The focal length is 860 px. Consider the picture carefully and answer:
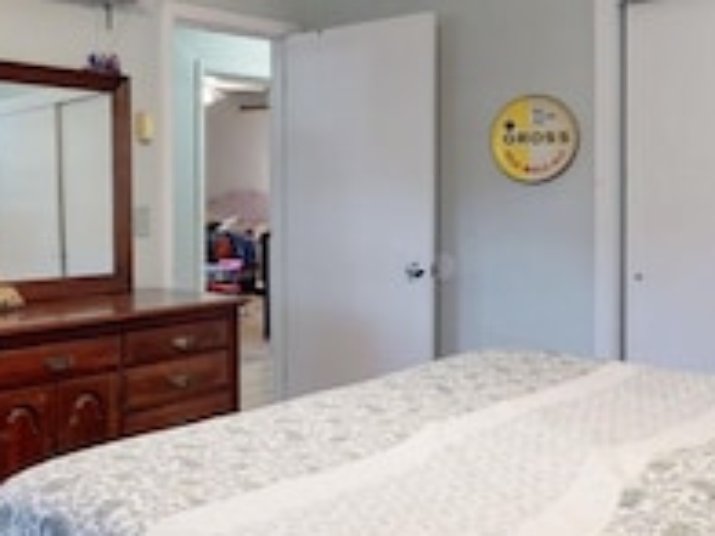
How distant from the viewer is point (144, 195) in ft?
11.4

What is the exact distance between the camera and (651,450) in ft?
5.67

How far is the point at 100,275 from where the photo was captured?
325 cm

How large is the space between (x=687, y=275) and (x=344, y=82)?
62.8 inches

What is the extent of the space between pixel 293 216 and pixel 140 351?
1606mm

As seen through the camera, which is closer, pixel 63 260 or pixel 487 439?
pixel 487 439

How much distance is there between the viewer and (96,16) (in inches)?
126

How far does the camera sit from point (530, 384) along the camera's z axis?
2199 mm

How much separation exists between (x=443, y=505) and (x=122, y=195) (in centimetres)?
227

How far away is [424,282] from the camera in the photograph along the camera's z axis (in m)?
3.91

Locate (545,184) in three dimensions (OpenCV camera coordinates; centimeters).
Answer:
(70, -36, 374)

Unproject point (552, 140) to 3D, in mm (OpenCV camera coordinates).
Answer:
(720, -531, 3692)

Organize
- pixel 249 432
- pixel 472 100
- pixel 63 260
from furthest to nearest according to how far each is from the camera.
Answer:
pixel 472 100 > pixel 63 260 > pixel 249 432

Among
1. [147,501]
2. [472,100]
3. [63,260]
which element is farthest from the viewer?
[472,100]

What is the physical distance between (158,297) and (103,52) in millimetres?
998

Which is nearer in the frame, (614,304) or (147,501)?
(147,501)

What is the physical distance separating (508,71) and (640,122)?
1.77 ft

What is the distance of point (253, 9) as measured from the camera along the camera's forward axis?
3.95 metres

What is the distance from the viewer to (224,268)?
23.2 ft

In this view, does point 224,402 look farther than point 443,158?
No

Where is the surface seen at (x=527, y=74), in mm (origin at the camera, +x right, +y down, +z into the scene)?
(640, -811, 3734)

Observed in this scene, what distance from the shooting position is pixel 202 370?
10.0 ft

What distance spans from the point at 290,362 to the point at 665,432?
2657mm
